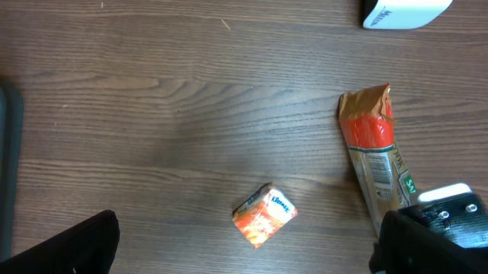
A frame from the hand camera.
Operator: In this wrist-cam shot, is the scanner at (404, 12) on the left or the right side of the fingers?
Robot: right
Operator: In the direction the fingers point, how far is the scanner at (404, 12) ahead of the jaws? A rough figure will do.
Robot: 0.27 m
